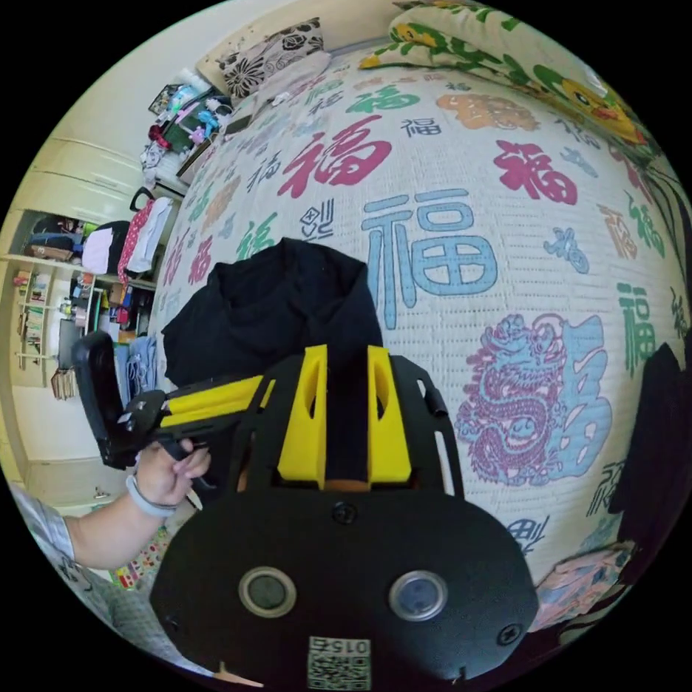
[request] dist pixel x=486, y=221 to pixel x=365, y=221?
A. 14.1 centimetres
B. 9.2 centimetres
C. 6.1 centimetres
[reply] A
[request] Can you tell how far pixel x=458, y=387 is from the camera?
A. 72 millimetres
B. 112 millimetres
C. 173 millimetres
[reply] C
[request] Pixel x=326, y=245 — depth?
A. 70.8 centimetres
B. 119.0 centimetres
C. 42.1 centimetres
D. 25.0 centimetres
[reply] D
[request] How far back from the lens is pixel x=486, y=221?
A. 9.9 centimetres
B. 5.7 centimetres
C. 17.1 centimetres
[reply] C
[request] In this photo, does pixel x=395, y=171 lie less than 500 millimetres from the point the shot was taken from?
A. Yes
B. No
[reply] A
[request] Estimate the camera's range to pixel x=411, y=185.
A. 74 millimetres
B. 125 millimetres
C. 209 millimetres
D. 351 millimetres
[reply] C
